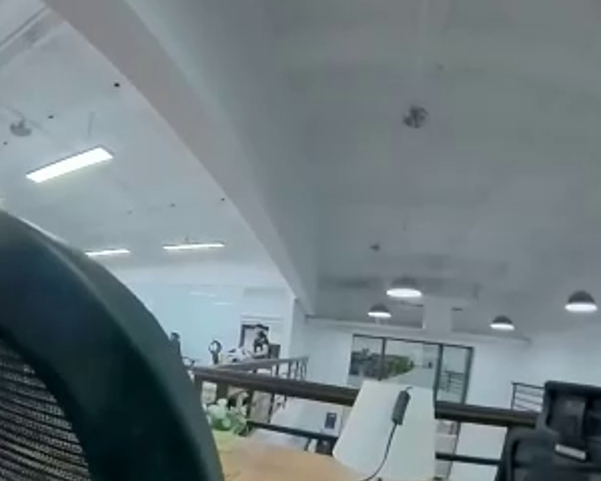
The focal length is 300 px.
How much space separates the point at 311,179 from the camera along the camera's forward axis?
445.7 cm

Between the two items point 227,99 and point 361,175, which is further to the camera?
point 361,175

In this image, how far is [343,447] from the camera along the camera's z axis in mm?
559

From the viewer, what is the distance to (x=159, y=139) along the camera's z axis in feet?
12.387

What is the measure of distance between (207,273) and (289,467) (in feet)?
18.577

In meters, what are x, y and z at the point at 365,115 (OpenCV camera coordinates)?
(0.719, -1.306, 3.455)

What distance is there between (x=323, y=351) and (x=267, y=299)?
7.265 ft

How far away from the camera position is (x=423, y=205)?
4.928 m

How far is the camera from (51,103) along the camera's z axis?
269.6cm

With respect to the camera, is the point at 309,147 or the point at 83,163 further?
the point at 309,147

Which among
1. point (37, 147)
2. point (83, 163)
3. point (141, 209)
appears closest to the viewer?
point (83, 163)

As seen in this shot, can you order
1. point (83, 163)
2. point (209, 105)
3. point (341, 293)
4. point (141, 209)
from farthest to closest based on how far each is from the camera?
point (341, 293) → point (141, 209) → point (83, 163) → point (209, 105)

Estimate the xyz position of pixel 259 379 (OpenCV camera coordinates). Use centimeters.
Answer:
(-17.3, 68.9, 143.0)

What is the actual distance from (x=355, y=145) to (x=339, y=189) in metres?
0.886

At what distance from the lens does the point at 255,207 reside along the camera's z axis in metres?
2.519

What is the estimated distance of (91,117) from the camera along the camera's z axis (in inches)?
122.33

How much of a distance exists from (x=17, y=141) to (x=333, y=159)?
13.719 feet

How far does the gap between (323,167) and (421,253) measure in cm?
301.3

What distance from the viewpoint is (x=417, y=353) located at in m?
7.051

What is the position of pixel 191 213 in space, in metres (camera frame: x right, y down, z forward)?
(-2.099, -0.613, 5.947)

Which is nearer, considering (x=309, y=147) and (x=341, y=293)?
(x=309, y=147)

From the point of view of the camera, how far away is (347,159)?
4.133 meters

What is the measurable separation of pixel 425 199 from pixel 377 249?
1498 mm
